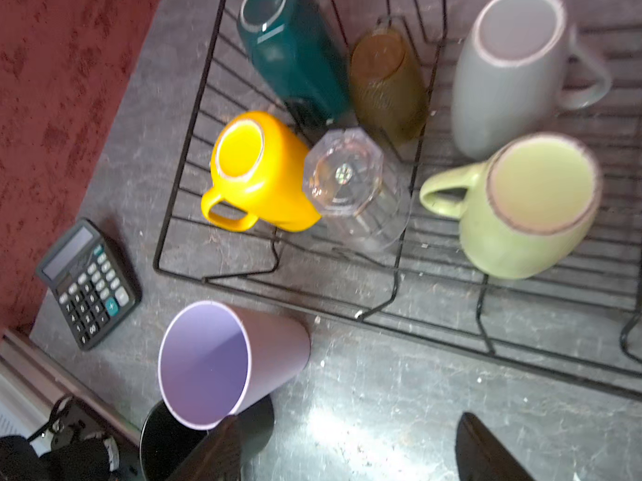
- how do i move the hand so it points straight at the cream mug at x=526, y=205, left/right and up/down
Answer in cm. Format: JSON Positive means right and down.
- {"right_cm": 10.2, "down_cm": -3.2}
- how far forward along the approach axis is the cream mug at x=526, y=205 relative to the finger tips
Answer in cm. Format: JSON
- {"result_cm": 11.0}
